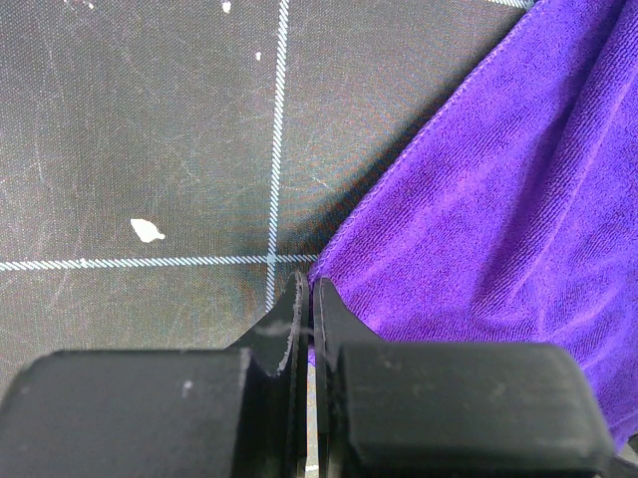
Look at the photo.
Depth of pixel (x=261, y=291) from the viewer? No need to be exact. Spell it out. sixteen centimetres
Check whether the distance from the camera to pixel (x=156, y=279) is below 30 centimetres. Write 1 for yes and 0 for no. 1
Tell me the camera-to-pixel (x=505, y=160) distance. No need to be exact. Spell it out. seventeen centimetres
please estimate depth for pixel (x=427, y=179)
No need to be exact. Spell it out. sixteen centimetres
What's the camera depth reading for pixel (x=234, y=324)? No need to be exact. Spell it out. sixteen centimetres
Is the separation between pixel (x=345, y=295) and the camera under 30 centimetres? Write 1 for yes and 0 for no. 1
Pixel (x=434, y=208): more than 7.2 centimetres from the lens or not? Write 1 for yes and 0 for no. 1
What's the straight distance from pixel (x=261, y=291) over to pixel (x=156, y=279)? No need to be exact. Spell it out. four centimetres
